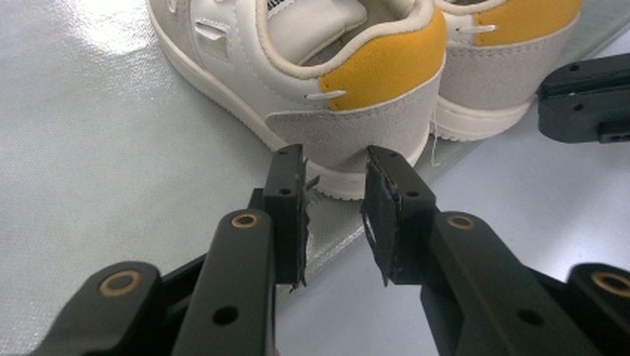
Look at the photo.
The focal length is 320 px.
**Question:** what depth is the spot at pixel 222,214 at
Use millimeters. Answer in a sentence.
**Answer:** Measured from the camera, the spot at pixel 222,214 is 134 millimeters away.

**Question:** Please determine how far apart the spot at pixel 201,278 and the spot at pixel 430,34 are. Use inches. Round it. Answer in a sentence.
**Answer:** The Euclidean distance from the spot at pixel 201,278 to the spot at pixel 430,34 measures 4 inches.

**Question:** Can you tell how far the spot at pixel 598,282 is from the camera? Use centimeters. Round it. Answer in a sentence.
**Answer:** The spot at pixel 598,282 is at a depth of 6 centimeters.

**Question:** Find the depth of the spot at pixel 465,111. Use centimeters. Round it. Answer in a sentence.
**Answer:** Along the camera's viewing axis, the spot at pixel 465,111 is 14 centimeters out.

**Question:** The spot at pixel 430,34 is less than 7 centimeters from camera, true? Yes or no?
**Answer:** No.

